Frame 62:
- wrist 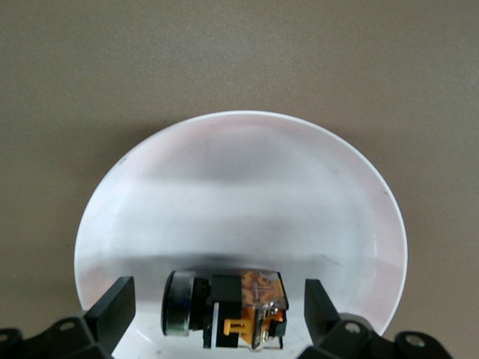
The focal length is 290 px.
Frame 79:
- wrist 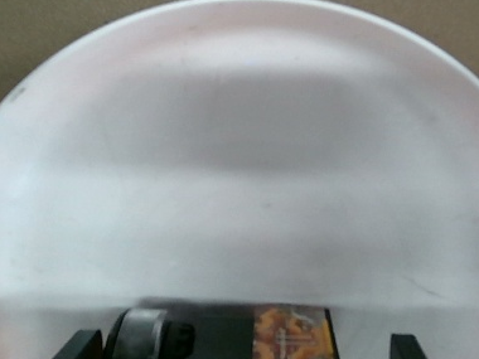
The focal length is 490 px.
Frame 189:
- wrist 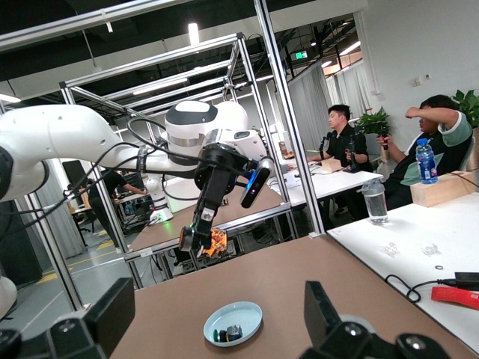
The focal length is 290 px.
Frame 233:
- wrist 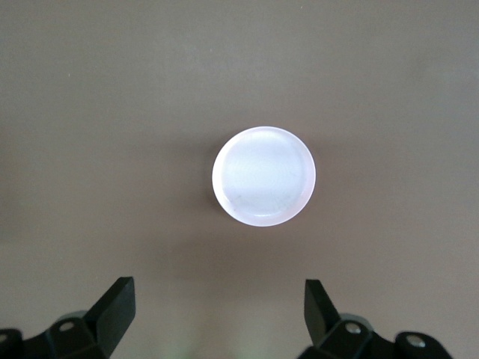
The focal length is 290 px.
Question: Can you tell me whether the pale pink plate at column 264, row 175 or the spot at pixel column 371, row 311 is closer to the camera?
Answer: The pale pink plate at column 264, row 175.

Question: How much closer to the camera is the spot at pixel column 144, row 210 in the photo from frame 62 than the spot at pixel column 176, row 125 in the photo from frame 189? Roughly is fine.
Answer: 411 millimetres.

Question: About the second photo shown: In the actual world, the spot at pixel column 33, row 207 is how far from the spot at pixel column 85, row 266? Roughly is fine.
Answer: 24 millimetres.

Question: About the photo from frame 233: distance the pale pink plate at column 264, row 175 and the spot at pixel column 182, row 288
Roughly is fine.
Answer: 288 millimetres.

